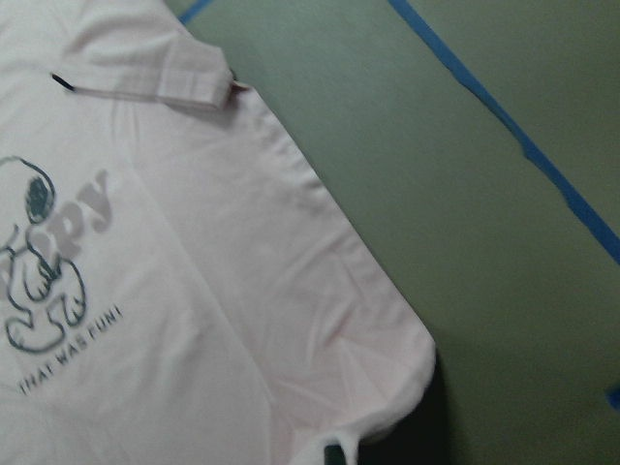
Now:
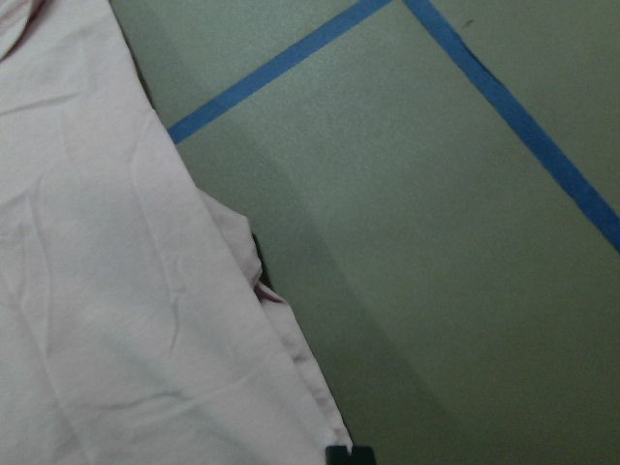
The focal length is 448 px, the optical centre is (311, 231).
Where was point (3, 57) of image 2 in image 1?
out of view
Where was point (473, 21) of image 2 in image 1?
out of view
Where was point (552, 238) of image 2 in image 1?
[381, 28]
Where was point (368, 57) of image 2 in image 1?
out of view
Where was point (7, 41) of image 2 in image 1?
out of view
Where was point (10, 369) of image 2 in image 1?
[92, 138]
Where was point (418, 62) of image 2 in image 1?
out of view
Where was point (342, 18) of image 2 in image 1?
out of view
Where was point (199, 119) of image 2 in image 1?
out of view
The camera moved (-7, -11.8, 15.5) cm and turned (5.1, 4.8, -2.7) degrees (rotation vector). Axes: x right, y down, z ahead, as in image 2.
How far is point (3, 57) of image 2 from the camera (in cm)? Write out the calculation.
In image 1: out of view, so can't triangulate
Depth by eye ≈ 24.6 cm
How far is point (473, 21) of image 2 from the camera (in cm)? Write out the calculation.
In image 1: out of view, so can't triangulate
Depth by eye ≈ 21.0 cm
